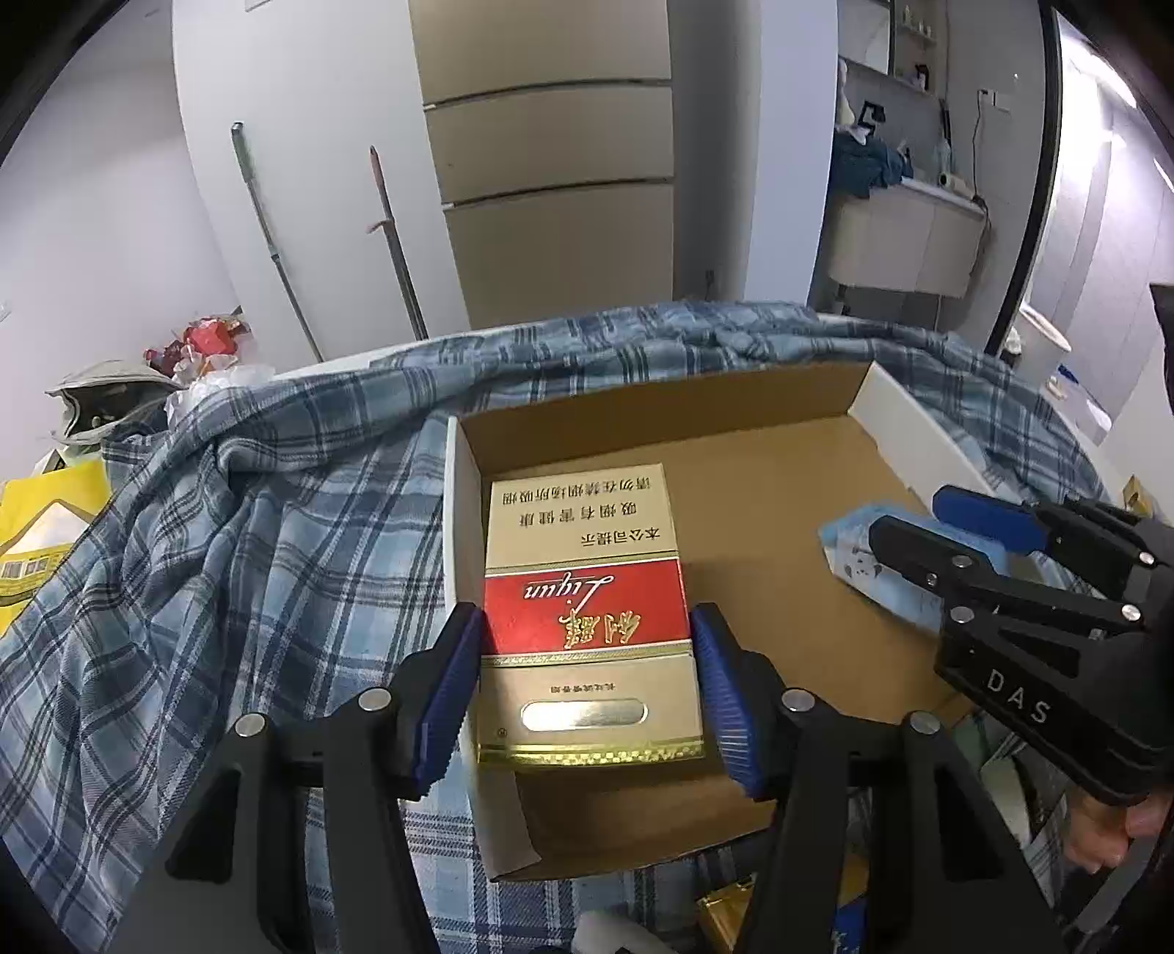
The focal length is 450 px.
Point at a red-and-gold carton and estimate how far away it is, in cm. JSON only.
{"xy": [588, 677], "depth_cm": 10.4}
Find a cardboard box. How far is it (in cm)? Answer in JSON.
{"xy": [768, 455], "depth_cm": 22.9}
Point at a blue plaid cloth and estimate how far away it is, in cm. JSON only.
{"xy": [258, 561], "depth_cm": 18.3}
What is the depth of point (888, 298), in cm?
164.5
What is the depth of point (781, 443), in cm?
23.4
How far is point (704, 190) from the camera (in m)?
1.176
